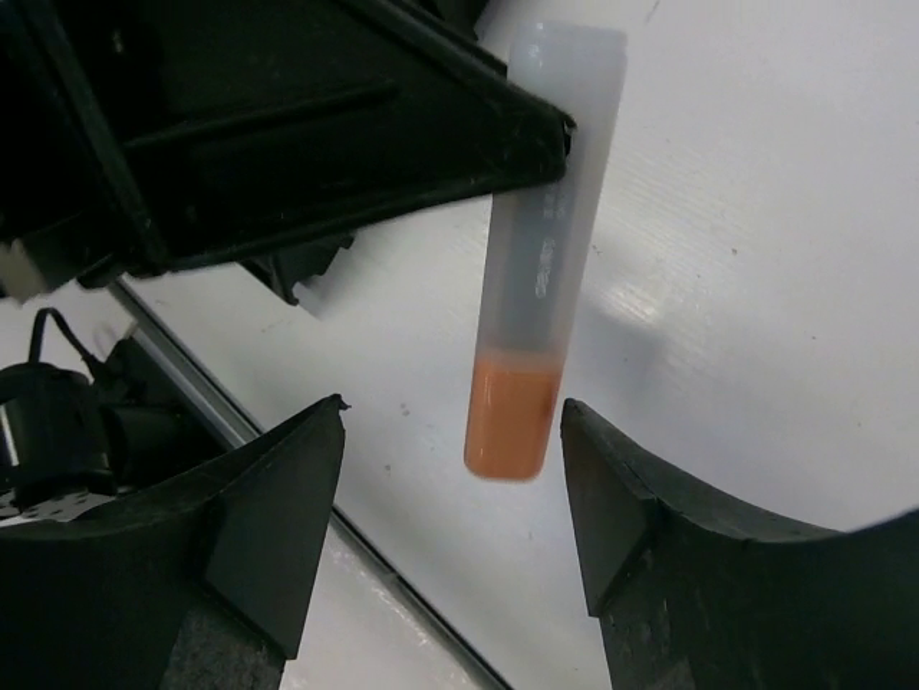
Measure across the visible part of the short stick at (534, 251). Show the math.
Physical size: about 2.3 cm
Edge pixels: (487, 244), (586, 259)
Size in pixels = sqrt((586 - 487)^2 + (259 - 244)^2) = 100 px
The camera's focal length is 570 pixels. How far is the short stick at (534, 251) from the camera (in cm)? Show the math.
Depth = focal length * physical size / size in pixels = 570 * 2.3 / 100 = 13.1 cm
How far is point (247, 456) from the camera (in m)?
0.103
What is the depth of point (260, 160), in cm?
10.7
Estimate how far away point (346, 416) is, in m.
0.391
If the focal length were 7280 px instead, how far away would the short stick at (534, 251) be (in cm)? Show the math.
Depth = focal length * physical size / size in pixels = 7280 * 2.3 / 100 = 167.4 cm
